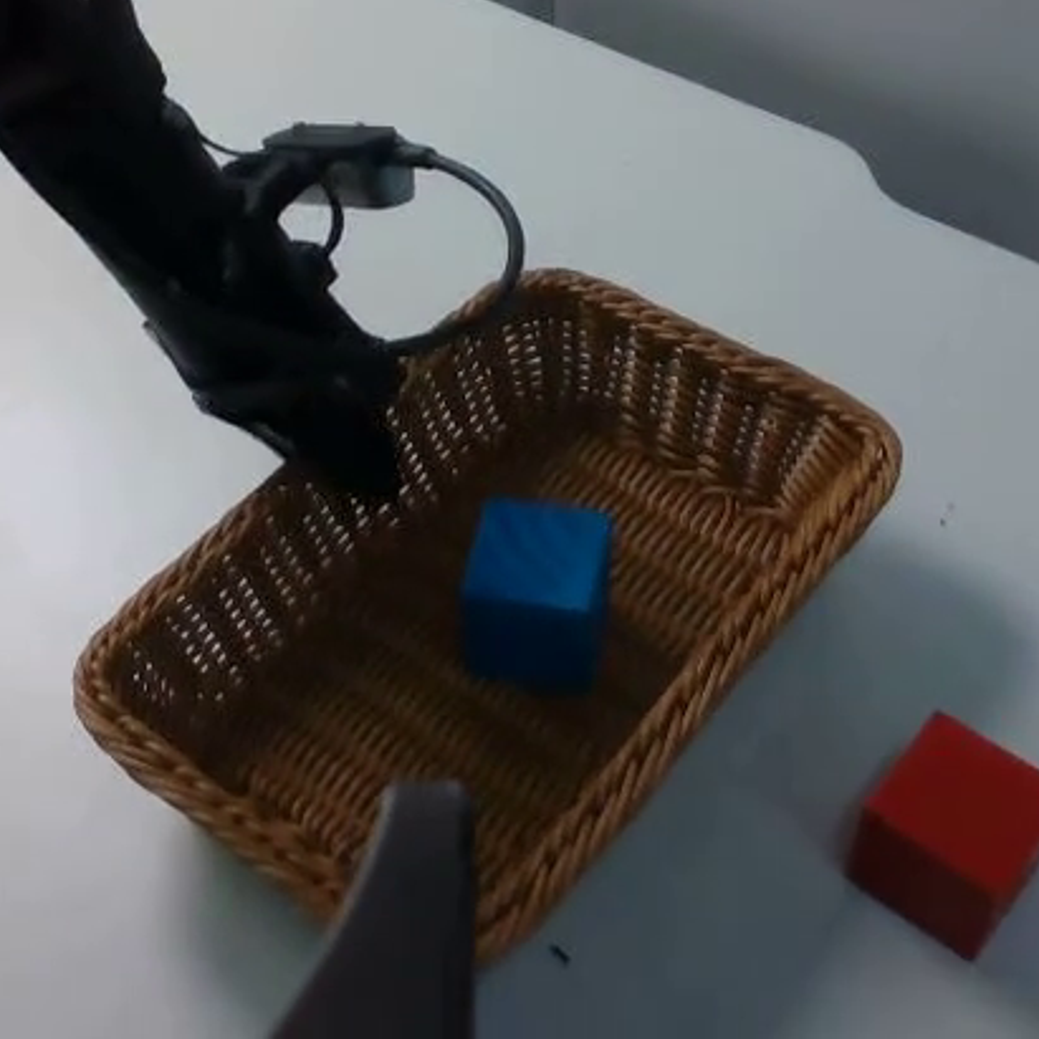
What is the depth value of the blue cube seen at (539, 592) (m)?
Around 0.563 m.
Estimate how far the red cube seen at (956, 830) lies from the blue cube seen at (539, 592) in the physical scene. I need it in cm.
Close to 15.9 cm.
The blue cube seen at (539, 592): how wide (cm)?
It measures about 5.3 cm.
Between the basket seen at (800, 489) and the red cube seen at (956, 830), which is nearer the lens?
The red cube.
